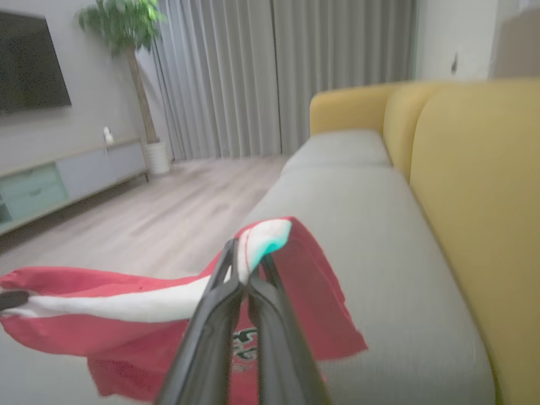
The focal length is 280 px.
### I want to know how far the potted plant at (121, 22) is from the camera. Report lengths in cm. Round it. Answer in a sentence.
The z-distance from the camera to the potted plant at (121, 22) is 276 centimetres.

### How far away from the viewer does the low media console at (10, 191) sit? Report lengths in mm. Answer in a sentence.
From the viewpoint of this photo, the low media console at (10, 191) is 1703 millimetres away.

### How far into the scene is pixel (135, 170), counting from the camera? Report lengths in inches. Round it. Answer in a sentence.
In this image, the depth of pixel (135, 170) is roughly 113 inches.

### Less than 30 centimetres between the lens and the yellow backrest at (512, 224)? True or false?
False

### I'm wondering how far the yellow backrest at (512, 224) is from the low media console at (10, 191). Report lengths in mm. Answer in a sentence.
The real-world distance between the low media console at (10, 191) and the yellow backrest at (512, 224) is approximately 2484 millimetres.

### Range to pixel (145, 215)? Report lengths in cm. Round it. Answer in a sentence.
From the viewpoint of this photo, pixel (145, 215) is 207 centimetres away.

